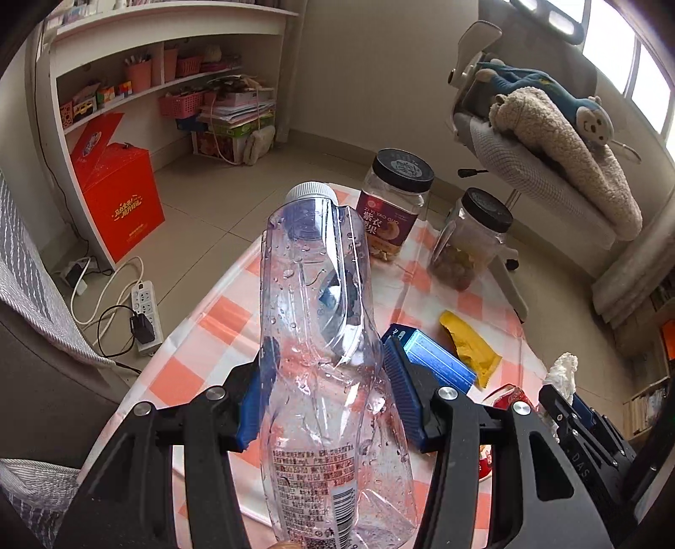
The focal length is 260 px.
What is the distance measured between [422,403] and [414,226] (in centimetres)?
49.7

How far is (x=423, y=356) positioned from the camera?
0.984ft

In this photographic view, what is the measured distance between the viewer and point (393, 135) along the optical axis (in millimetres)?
1073

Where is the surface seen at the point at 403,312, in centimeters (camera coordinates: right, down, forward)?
(10.8, 5.0, 38.1)

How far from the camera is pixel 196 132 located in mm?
1010

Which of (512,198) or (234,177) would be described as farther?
(234,177)

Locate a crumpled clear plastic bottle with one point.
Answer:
[320,338]

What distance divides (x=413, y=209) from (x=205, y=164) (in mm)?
1113

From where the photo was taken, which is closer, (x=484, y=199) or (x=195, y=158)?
(x=484, y=199)

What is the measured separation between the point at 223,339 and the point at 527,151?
1.995 ft

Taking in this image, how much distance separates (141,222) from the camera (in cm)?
68.3

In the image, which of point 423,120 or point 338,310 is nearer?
point 338,310

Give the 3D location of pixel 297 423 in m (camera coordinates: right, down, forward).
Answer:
(-0.011, 0.047, 0.075)

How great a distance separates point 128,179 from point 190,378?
66.9 cm

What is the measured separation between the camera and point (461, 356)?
0.333 m

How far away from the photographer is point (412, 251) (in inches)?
18.54

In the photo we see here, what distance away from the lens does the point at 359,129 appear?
1.112 meters

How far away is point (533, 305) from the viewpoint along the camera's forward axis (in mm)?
835
